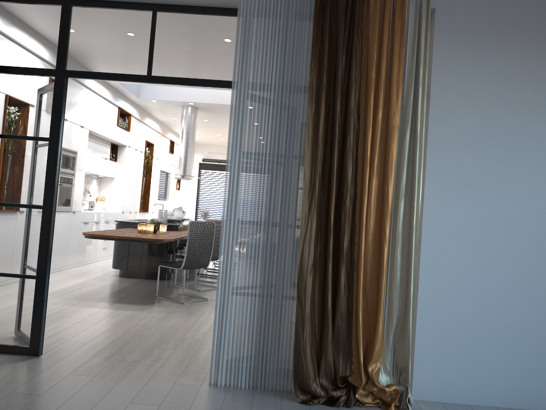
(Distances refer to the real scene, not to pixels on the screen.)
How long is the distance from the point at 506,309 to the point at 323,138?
5.57 ft

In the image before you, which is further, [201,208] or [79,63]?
[201,208]

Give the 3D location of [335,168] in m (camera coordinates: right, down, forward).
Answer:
(0.41, -0.16, 3.11)

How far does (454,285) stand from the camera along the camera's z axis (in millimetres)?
3225

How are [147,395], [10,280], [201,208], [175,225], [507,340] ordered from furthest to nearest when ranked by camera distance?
[201,208]
[175,225]
[10,280]
[507,340]
[147,395]

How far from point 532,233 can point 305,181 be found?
1607 millimetres

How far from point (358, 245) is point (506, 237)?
1028mm

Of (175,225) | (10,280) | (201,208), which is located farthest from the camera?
(201,208)

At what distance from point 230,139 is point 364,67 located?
3.44ft

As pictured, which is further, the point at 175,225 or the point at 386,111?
the point at 175,225

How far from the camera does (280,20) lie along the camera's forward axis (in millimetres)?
3313

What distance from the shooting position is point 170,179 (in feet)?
46.7

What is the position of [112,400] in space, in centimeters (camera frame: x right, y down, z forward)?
(-96, 124, 282)

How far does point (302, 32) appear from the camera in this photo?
130 inches

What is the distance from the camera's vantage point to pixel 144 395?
293cm

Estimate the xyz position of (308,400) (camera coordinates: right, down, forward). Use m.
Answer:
(0.23, 1.30, 2.97)

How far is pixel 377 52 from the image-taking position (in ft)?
10.7

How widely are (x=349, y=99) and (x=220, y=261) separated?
141cm

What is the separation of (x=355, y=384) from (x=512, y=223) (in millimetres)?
1514

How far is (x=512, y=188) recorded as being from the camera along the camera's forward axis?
10.6 ft

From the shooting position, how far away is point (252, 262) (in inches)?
127

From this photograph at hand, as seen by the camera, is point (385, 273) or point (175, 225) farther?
point (175, 225)

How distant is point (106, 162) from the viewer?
968 centimetres
